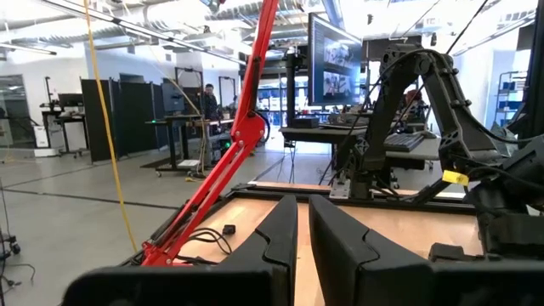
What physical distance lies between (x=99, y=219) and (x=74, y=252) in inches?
25.52

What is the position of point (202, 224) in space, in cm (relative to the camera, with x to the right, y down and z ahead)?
(-16.6, 16.1, 64.0)

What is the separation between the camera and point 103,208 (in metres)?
3.08

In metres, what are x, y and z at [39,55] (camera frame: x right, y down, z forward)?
(-4.348, -1.857, 5.048)

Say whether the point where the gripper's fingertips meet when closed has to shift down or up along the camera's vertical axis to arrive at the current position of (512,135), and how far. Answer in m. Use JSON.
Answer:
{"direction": "up", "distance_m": 0.061}

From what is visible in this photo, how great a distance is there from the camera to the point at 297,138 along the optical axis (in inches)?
55.94

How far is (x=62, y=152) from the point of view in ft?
17.68

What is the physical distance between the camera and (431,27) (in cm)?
454.9

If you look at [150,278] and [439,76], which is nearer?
[150,278]

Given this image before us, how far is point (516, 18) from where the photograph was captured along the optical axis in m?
4.08

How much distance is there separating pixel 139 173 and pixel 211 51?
2.68 meters

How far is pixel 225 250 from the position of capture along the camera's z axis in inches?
20.53

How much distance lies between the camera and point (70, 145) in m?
5.38

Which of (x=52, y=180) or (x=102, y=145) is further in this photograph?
(x=102, y=145)

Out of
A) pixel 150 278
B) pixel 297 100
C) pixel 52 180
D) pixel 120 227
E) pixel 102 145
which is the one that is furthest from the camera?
pixel 102 145

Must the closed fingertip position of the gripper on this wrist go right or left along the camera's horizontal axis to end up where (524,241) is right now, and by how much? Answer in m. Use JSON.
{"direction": "right", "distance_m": 0.264}

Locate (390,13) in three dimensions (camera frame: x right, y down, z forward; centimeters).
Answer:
(192.3, -235.5, 450.4)

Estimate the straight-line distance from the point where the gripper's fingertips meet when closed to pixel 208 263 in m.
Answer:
0.38

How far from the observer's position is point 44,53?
16.592 ft

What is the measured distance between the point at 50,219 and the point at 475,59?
6289 mm

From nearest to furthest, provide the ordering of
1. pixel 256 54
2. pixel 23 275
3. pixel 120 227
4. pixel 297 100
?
pixel 256 54, pixel 297 100, pixel 23 275, pixel 120 227

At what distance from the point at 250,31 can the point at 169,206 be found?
12.381 ft

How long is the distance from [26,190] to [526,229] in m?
5.05

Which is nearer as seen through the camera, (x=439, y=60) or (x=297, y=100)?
(x=439, y=60)

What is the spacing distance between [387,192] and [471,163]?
14.22 inches

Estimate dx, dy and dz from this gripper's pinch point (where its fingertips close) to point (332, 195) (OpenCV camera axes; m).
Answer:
(0.152, 0.089, 0.651)

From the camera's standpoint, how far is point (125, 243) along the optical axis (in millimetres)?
2306
